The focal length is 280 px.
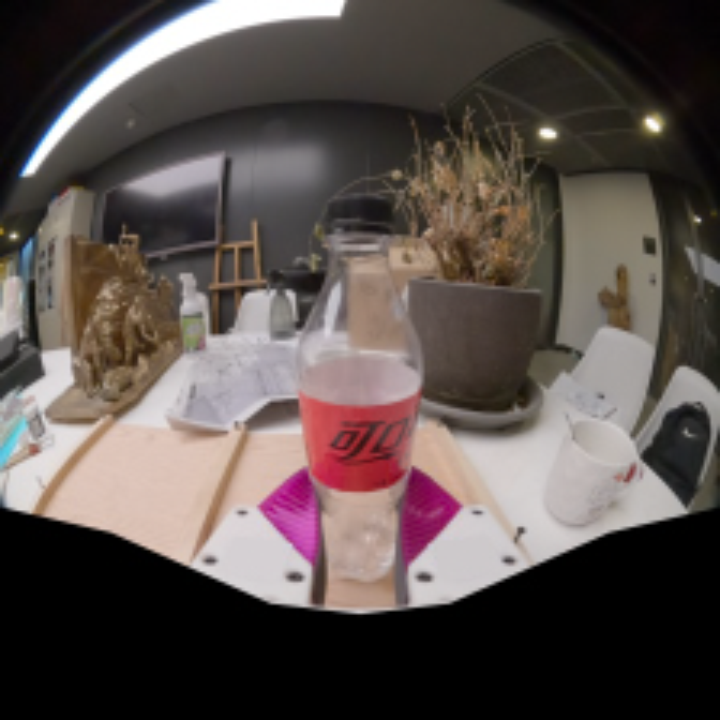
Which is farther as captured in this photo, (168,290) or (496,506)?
(168,290)

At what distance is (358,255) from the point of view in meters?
0.09

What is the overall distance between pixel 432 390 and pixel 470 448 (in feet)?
0.37

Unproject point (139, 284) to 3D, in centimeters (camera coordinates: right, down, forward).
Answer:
(-59.2, -19.7, 54.9)

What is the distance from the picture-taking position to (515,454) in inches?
12.20

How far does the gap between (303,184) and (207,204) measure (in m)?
0.86

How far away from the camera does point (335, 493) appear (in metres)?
0.11

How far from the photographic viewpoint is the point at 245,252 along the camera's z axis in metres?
2.14

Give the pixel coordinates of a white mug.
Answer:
(593, 461)

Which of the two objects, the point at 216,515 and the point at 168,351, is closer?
the point at 216,515

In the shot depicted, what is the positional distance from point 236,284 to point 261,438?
2096mm

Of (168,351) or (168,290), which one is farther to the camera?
(168,290)

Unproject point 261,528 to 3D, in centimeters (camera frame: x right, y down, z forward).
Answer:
(-3.6, 6.1, 8.2)

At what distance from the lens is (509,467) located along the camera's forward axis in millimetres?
287

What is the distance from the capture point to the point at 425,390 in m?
0.43

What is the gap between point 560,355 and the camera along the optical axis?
3174 mm

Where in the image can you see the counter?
[130, 483]

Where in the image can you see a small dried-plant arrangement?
(480,213)

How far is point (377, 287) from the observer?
90 mm

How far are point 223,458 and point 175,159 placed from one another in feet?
9.67

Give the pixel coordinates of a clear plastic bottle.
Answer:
[361, 403]
